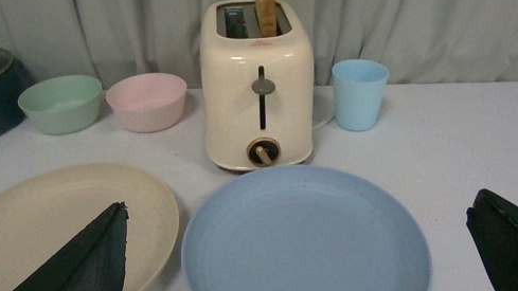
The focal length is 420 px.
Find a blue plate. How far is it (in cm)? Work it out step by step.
Pixel: (305, 257)
Endpoints: (183, 262), (431, 262)
Span in the image = 431 − 183 = 248 px
True span ≈ 21.9 cm
Distance from the camera = focal length × true span ÷ span in the image = 420 × 21.9 ÷ 248 = 37.1 cm
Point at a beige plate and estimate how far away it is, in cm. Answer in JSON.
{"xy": [35, 238], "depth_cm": 43.4}
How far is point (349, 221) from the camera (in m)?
0.443
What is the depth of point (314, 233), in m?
0.432
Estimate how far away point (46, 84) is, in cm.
66.8
